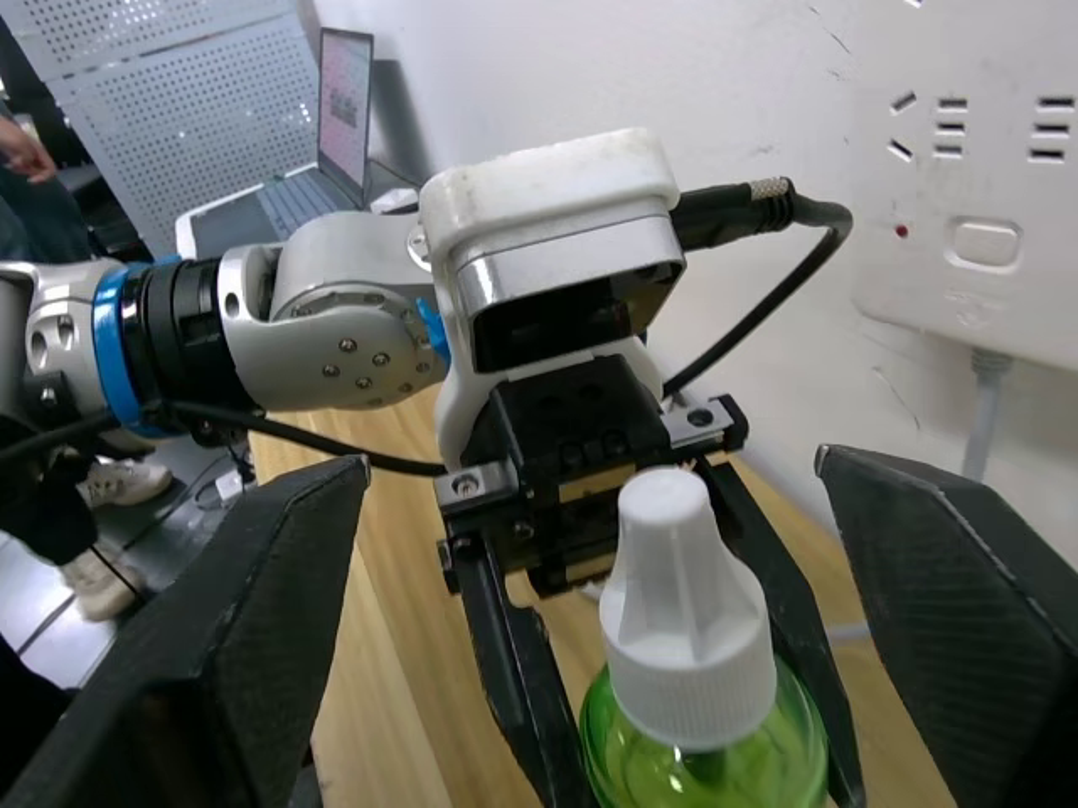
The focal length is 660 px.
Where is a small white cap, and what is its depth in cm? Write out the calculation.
Pixel: (683, 610)
Edges: (658, 470), (707, 749)
Size in pixels = √((707 - 658)² + (749 - 470)²) = 283 px
True size ≈ 4.5 cm
Depth = focal length × true size / size in pixels = 660 × 4.5 / 283 = 10.5 cm
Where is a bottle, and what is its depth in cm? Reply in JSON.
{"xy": [698, 719], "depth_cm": 9.9}
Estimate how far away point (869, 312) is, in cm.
23.9
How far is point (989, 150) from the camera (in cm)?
18.8
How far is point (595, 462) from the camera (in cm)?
14.7
